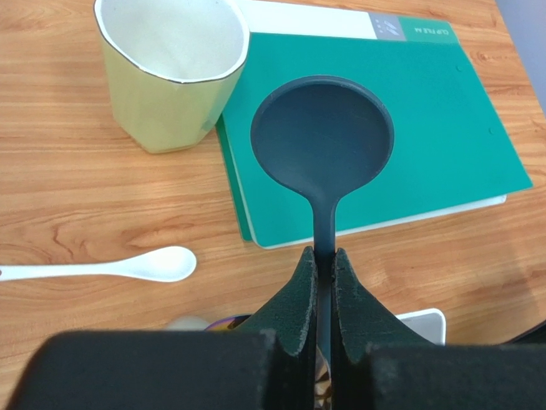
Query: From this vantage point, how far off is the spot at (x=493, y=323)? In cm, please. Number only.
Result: 37.6
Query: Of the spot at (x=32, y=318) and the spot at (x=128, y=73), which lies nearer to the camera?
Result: spot at (x=128, y=73)
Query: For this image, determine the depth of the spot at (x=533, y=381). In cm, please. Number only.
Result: 2.9
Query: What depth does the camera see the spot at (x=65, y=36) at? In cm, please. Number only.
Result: 33.9
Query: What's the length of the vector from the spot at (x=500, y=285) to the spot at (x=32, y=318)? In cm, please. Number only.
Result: 40.6
